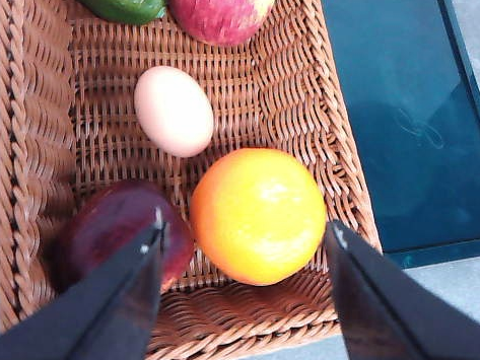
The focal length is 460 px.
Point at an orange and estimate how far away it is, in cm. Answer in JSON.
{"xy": [257, 201], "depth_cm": 24.6}
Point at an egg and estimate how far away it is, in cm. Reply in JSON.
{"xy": [174, 112], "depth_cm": 26.9}
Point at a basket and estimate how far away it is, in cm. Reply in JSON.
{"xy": [70, 137], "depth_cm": 27.8}
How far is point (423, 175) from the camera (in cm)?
37.7
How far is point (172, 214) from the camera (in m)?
0.231
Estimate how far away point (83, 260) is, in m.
0.214
